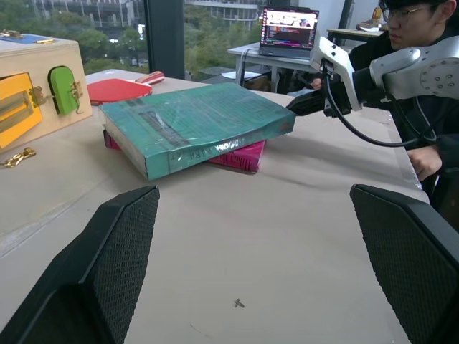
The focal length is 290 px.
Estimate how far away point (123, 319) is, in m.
0.069
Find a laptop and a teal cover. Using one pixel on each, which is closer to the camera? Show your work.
Laptop: at (289, 30), depth ≈ 139.7 cm
Teal cover: at (168, 132), depth ≈ 33.9 cm
Comparison: 33.9 < 139.7
Answer: teal cover
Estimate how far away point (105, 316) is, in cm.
6.1
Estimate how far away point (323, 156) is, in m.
0.418
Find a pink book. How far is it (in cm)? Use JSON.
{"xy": [244, 159], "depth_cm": 36.1}
